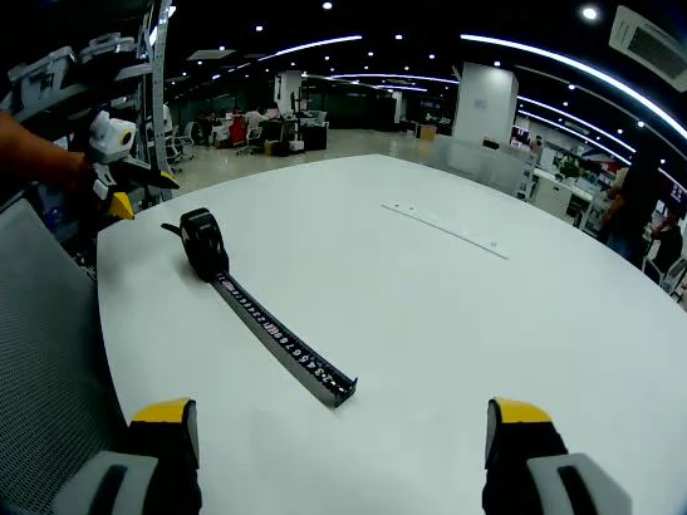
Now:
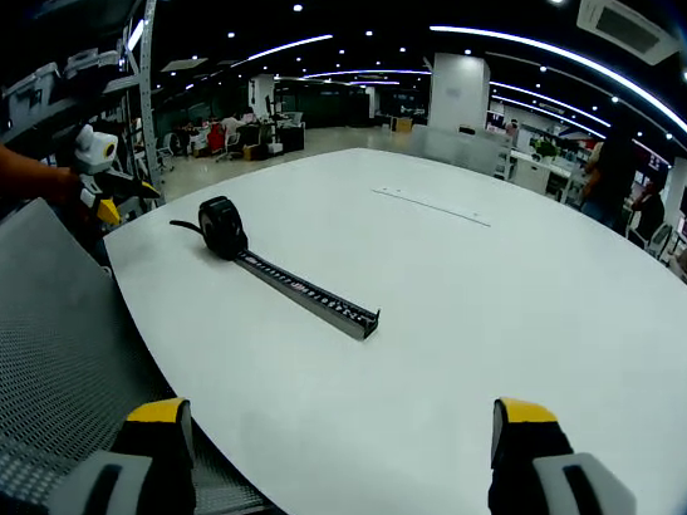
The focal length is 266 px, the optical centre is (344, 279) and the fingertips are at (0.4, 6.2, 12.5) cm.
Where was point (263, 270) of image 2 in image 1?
[238, 301]
